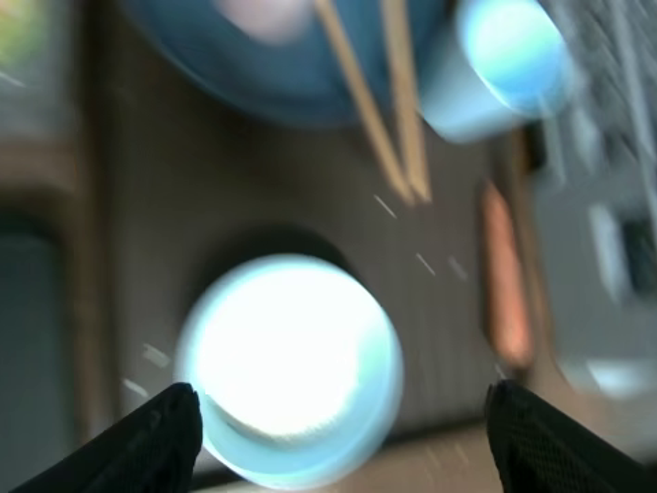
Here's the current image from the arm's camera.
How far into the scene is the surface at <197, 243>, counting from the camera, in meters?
0.280 m

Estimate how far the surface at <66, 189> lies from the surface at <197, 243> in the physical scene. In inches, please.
3.1 in

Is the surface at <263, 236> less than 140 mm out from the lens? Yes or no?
no

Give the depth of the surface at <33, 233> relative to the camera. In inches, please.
9.9 in

